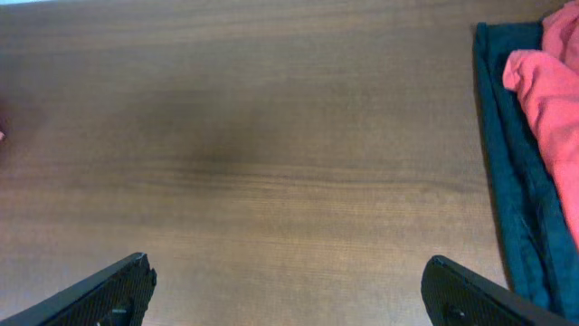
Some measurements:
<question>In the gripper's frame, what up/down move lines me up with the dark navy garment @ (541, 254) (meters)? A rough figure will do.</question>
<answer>The gripper should go 0.14 meters down.</answer>
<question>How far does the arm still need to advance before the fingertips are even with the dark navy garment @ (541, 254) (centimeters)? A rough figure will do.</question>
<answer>Around 16 centimeters forward.</answer>
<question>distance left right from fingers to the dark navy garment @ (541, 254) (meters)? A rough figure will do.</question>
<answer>From here, 0.26 meters right.</answer>
